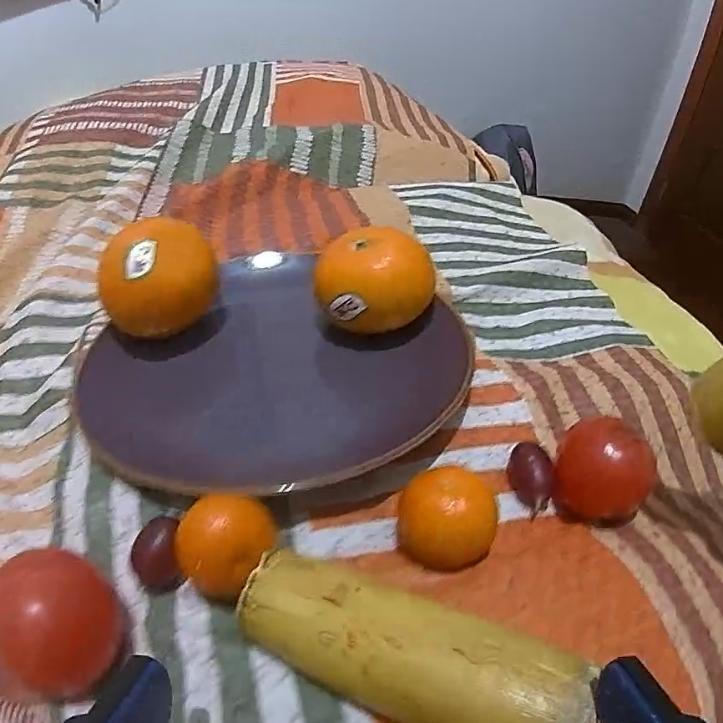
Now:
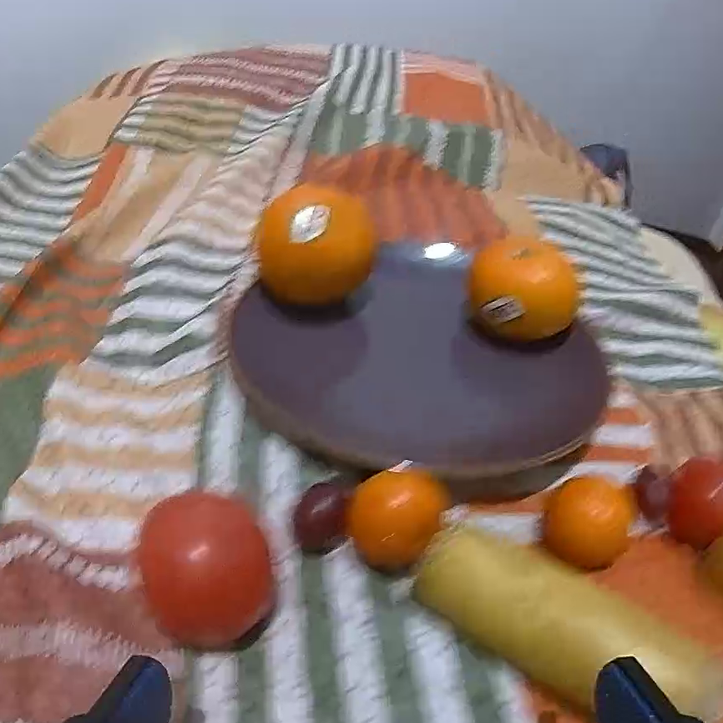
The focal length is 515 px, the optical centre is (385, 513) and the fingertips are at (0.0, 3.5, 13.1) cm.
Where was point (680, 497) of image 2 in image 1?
[562, 471]
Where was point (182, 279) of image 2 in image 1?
[46, 334]
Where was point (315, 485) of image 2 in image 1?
[148, 523]
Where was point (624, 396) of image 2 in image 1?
[498, 371]
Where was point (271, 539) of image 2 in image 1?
[121, 584]
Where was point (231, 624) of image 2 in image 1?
[77, 674]
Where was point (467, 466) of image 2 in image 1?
[309, 477]
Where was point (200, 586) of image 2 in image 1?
[38, 642]
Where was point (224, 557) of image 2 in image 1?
[59, 611]
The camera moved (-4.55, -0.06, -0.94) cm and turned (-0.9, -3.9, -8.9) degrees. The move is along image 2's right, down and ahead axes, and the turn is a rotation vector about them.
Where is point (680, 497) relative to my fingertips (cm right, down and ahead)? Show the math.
In image 1: (562, 471)
Lens distortion: too large to triangulate
Depth by eye ~ 20.5 cm
Right of the camera ~ 13.4 cm
Down from the camera ~ -0.8 cm
Offset = (right, down, depth) - fingertips = (13.4, -0.8, 20.5) - (0.0, 3.5, 13.1) = (13.4, -4.3, 7.4) cm
Between the fingers? no
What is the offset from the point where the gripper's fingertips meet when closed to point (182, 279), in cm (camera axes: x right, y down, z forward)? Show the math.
In image 1: (46, 334)
Lens distortion: too large to triangulate
Depth by eye ~ 25.9 cm
Right of the camera ~ -11.7 cm
Down from the camera ~ -13.6 cm
Offset = (right, down, depth) - fingertips = (-11.7, -13.6, 25.9) - (0.0, 3.5, 13.1) = (-11.7, -17.1, 12.8) cm
Between the fingers? no
